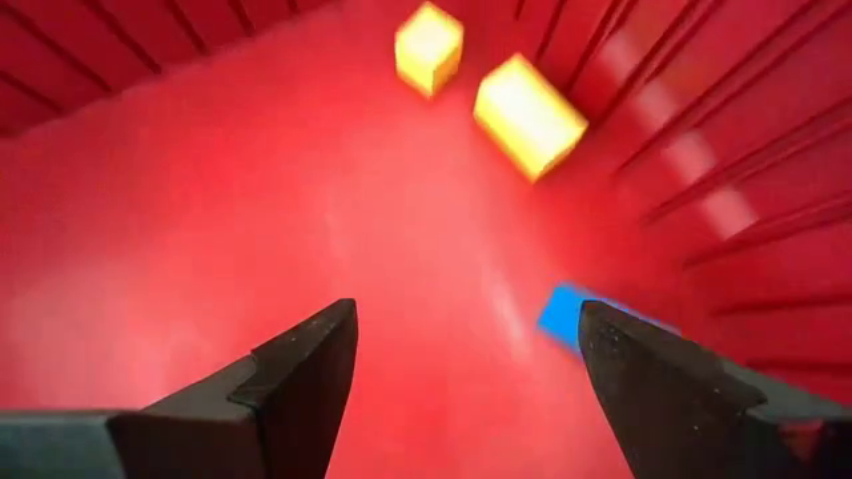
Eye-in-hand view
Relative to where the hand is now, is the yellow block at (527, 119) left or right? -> From the hand's current position, the yellow block at (527, 119) is to the right.
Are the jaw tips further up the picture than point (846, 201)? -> No.
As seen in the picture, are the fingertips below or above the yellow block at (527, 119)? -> In the picture, the fingertips are below the yellow block at (527, 119).
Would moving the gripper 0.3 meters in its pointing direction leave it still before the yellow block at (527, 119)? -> No.
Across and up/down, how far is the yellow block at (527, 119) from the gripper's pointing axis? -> The alignment correction needed for the yellow block at (527, 119) in the end effector's frame is 0.044 meters to the right and 0.039 meters up.
